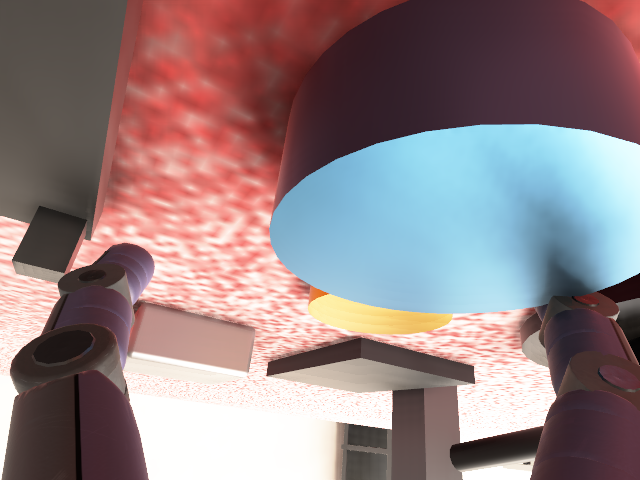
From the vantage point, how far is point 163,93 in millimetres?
104

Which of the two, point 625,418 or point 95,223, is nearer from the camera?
point 625,418

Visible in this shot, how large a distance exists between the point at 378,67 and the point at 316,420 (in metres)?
2.92

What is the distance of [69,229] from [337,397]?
26.24 inches

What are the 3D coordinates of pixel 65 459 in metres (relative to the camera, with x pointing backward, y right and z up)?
(-0.059, -0.038, -0.033)

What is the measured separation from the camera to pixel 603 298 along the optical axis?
0.11 meters

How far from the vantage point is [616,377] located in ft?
0.26

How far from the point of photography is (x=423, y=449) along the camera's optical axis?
1.255 feet

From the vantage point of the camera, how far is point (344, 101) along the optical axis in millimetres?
73

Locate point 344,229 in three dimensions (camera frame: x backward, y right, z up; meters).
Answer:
(-0.089, 0.006, 0.002)

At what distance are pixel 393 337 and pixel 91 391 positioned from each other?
0.843ft

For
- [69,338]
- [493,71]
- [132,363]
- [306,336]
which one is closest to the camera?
[493,71]

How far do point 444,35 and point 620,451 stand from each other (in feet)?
0.25

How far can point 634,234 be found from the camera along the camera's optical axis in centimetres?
7.9

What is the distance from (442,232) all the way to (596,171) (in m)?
0.03

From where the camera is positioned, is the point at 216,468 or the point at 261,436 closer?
the point at 216,468

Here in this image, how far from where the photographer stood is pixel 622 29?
7.8 centimetres

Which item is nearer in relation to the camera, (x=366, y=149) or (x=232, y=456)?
(x=366, y=149)

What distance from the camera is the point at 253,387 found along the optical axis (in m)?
0.71

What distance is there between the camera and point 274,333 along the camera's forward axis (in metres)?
0.33

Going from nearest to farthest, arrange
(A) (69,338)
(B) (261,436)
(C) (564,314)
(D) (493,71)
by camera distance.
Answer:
(D) (493,71) → (A) (69,338) → (C) (564,314) → (B) (261,436)

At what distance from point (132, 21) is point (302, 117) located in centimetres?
3.8

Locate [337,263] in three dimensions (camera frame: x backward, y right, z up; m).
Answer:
(-0.106, 0.005, -0.006)
